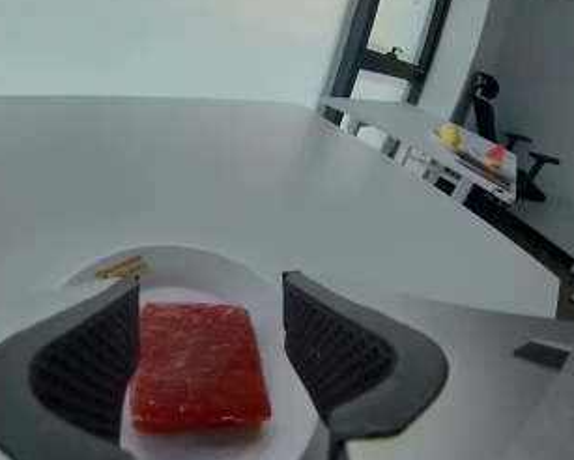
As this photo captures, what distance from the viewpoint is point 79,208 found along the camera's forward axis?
0.21 m

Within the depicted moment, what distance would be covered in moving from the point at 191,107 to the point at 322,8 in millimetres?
900

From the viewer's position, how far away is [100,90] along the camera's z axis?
2.019 feet

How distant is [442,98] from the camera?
1.72m

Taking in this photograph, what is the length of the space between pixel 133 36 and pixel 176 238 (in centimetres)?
70.9

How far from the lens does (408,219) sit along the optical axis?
0.39 m

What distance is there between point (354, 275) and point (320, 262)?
1.35 inches

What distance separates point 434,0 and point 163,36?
5.787ft

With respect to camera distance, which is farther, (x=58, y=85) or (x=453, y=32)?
(x=453, y=32)

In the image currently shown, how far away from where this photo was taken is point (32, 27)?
0.38m

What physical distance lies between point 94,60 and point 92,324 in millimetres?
817

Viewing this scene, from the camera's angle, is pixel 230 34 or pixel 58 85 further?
pixel 230 34

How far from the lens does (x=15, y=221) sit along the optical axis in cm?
16.8

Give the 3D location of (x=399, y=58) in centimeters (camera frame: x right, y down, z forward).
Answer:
(72.4, -96.2, 148.4)

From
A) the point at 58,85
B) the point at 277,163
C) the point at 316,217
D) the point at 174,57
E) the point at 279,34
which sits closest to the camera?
the point at 316,217

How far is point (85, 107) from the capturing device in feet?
1.07

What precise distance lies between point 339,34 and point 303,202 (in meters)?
1.15

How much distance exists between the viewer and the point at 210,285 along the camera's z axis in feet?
0.67

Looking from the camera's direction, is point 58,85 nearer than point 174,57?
Yes

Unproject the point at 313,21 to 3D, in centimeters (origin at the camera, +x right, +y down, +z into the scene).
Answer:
(14.8, -82.0, 95.1)

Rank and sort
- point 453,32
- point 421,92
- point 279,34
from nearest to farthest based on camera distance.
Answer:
point 279,34, point 453,32, point 421,92

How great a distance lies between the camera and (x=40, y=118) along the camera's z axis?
26.4 centimetres

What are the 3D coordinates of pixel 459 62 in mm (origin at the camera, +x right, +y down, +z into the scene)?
(1169, -969, 1543)
